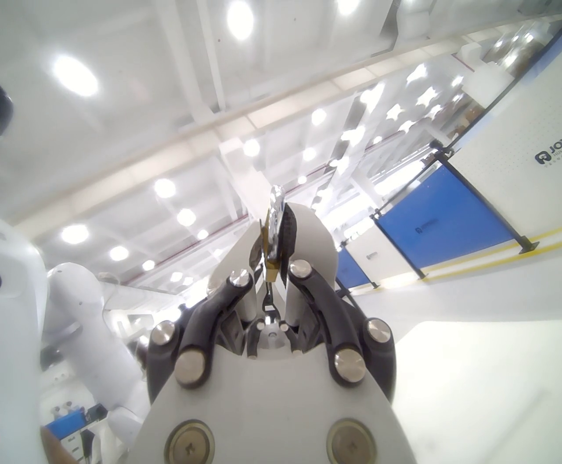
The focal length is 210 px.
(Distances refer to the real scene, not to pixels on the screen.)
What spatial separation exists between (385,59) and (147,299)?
7.946 m

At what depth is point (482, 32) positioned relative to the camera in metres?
4.462

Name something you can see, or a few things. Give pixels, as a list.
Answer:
- padlock (272, 219)

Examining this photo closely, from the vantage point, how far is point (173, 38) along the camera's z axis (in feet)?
7.464

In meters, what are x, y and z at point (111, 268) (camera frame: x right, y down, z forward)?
(-3.739, 1.074, 4.587)

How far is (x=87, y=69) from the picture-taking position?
2.093m

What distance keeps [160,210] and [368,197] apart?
212.30 inches

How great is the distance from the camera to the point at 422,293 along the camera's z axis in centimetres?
242.1

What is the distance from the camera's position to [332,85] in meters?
3.722

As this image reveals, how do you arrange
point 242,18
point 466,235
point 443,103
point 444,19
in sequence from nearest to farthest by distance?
point 466,235 → point 242,18 → point 444,19 → point 443,103

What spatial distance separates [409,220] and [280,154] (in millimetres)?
2977

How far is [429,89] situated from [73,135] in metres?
7.372

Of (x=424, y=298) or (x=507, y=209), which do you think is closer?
(x=507, y=209)

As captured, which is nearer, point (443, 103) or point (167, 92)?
point (167, 92)

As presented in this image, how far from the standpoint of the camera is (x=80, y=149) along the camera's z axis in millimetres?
2659

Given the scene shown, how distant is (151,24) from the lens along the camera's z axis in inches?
82.78

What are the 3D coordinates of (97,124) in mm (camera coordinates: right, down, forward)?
(-2310, -1225, 2573)

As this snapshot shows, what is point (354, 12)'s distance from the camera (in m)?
3.138
